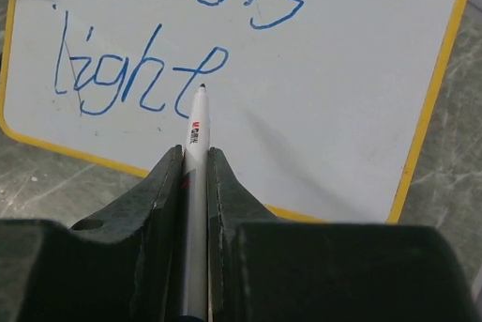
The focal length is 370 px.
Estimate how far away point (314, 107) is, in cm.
23.4
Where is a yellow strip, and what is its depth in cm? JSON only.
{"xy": [411, 161], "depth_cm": 22.6}
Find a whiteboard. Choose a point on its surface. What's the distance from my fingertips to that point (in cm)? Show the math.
Where the fingertips would meet: at (195, 157), depth ≈ 14.9 cm
Whiteboard: at (310, 3), depth ≈ 22.7 cm
Forward = object depth - fingertip depth = 22.7 - 14.9 = 7.8 cm
Right of the fingertips ≈ 6.8 cm
Down from the fingertips ≈ -8.5 cm
Total distance = √(forward² + right² + down²) = √(7.8² + 6.8² + (-8.5)²) = 13.4 cm
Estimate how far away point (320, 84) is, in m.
0.23
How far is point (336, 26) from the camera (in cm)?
22.6
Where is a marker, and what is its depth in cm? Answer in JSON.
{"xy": [186, 317], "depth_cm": 7.9}
